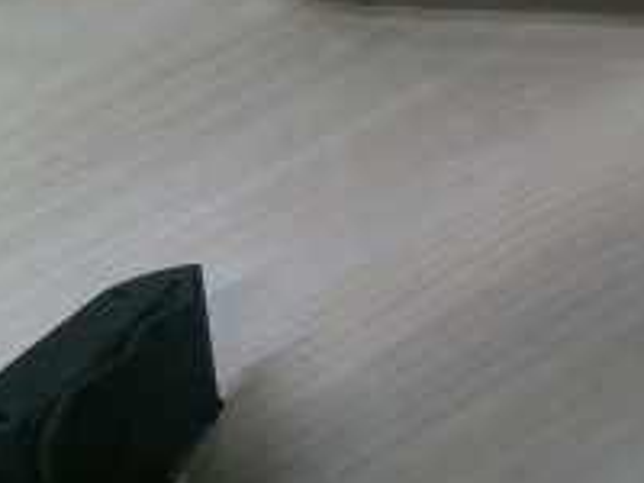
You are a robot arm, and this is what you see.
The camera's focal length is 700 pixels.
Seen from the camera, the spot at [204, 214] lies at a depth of 124 mm.
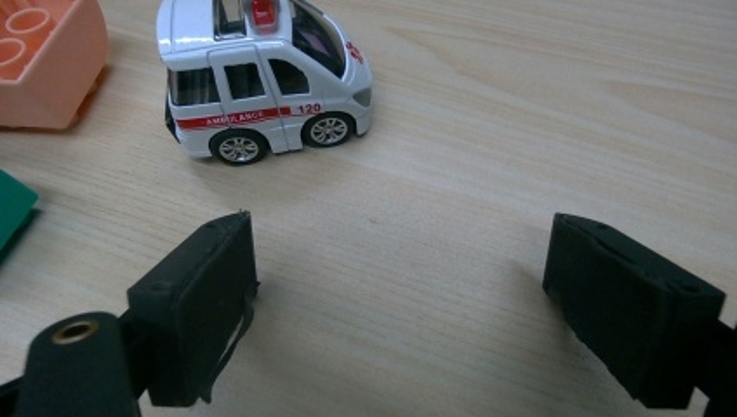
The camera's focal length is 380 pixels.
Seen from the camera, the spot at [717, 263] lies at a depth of 106 mm.
